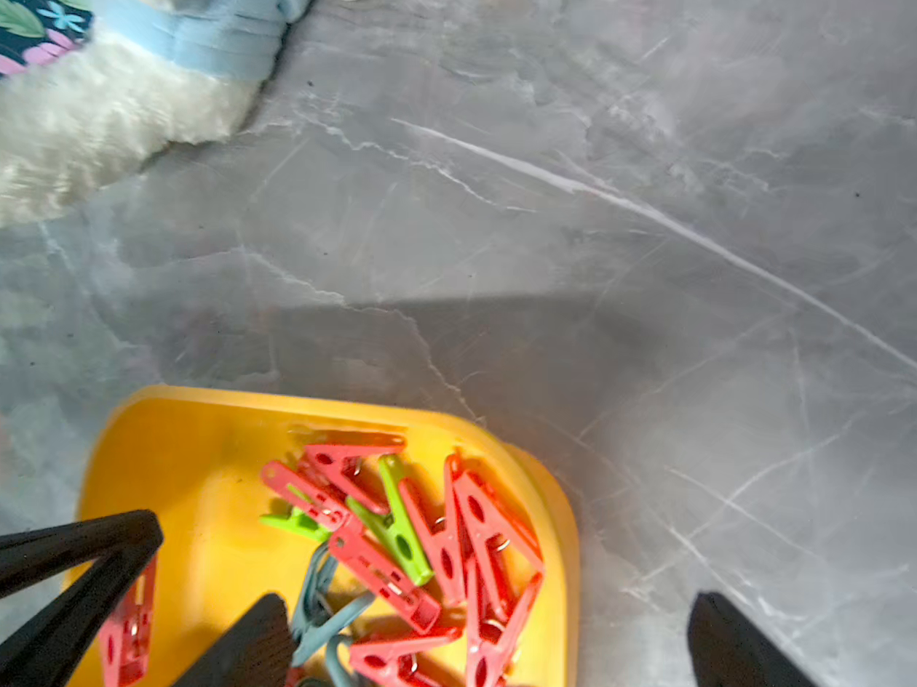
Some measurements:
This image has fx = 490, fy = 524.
Question: In the hand cam, gripper up or down to aim squarely at the red clothespin near x=125, y=635?
Answer: down

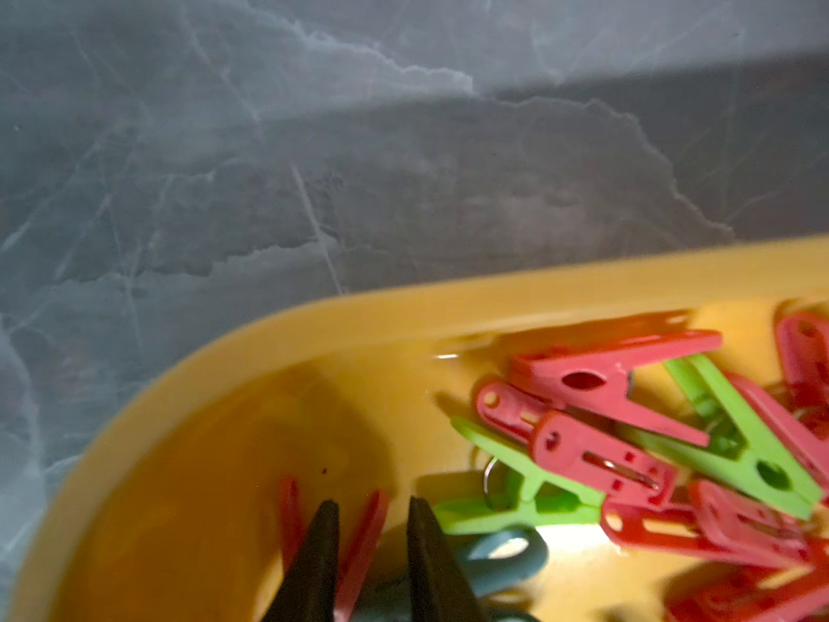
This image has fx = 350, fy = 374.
Question: In the hand cam, gripper up or down to aim squarely at the grey-blue peg near x=502, y=552?
Answer: down

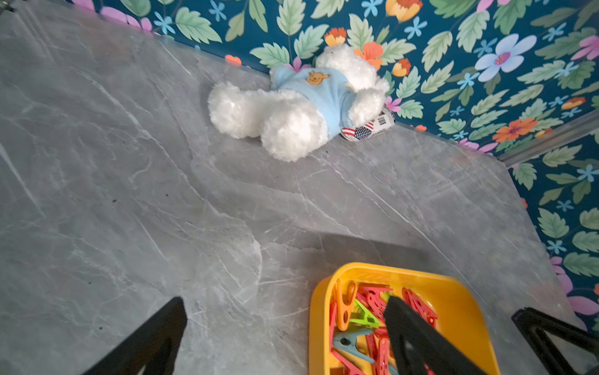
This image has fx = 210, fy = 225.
Question: In the hand cam, gripper up or down to aim squarely at the blue shirt near x=332, y=96?
Answer: up

